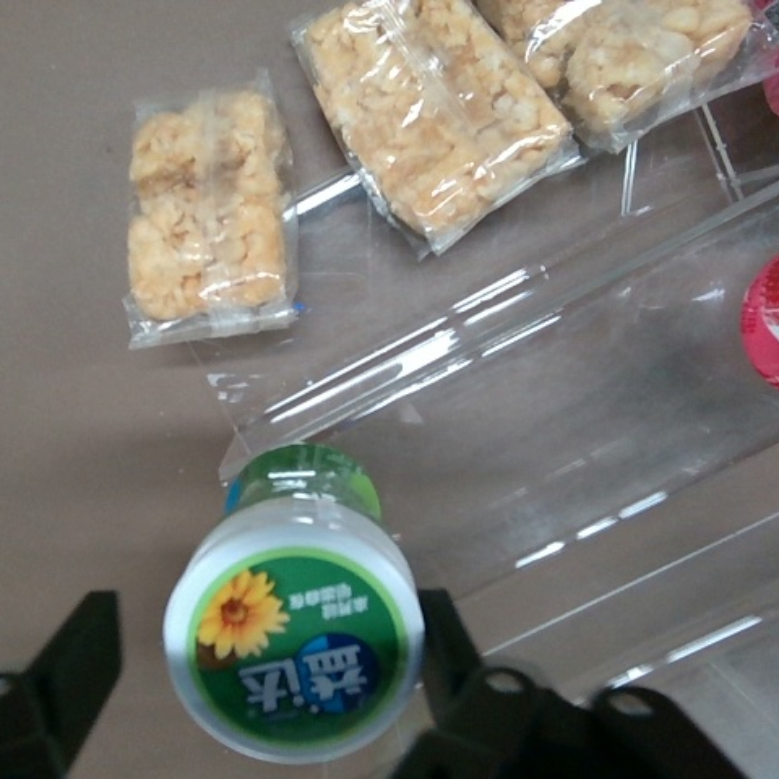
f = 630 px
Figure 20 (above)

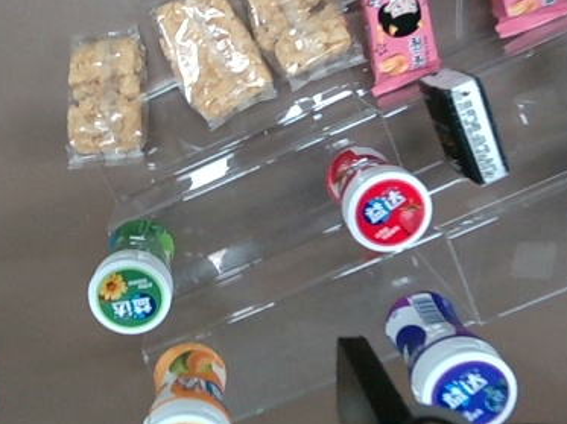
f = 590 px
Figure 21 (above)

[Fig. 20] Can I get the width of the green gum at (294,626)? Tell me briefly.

From the image, the width of the green gum at (294,626) is estimated at 5.4 centimeters.

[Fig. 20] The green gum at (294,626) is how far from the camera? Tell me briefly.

The z-distance from the camera to the green gum at (294,626) is 13.2 centimeters.

